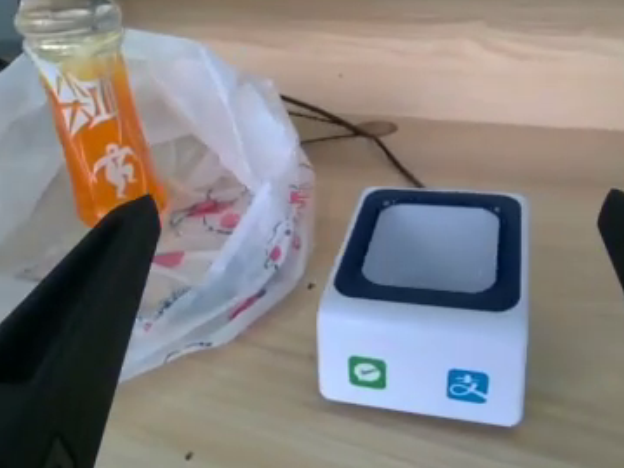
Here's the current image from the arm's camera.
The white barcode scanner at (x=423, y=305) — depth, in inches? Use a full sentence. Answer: The range from the camera to the white barcode scanner at (x=423, y=305) is 11in.
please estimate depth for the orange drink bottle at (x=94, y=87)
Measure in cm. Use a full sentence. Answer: The orange drink bottle at (x=94, y=87) appears at a camera distance of 40cm.
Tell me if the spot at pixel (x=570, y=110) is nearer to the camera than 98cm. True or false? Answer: True
